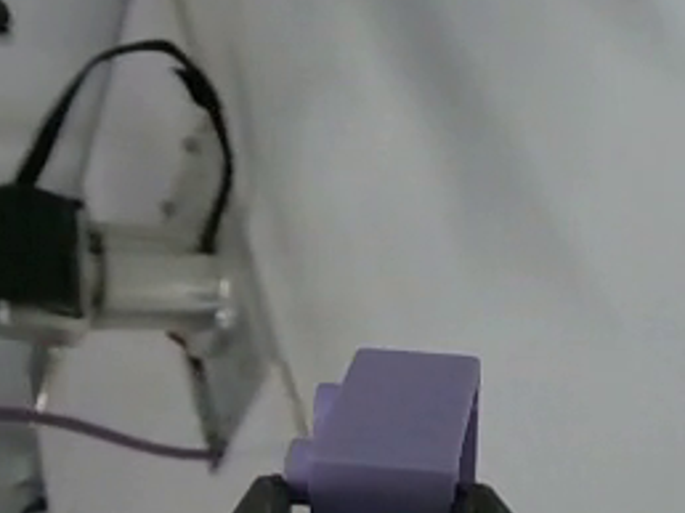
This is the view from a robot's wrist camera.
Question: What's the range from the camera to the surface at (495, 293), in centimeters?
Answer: 40.1 centimeters.

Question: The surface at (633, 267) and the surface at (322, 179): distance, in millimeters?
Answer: 241 millimeters.

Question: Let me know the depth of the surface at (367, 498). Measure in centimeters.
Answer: 13.1 centimeters.

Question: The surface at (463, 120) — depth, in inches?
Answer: 16.8 inches.

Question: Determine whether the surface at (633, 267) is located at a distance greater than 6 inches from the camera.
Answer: Yes.

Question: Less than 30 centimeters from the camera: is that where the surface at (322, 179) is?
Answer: No.

